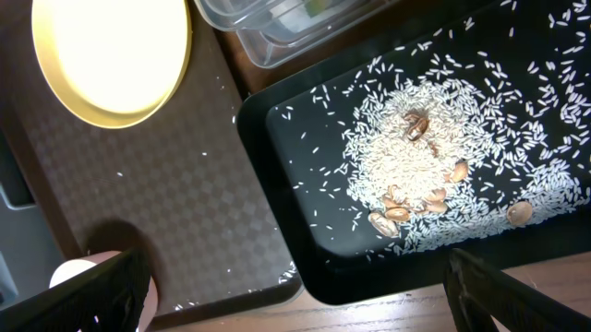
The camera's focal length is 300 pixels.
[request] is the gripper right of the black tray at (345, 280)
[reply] no
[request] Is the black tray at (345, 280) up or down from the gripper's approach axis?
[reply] down
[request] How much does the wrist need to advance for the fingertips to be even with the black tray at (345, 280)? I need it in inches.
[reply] ~5.3 in
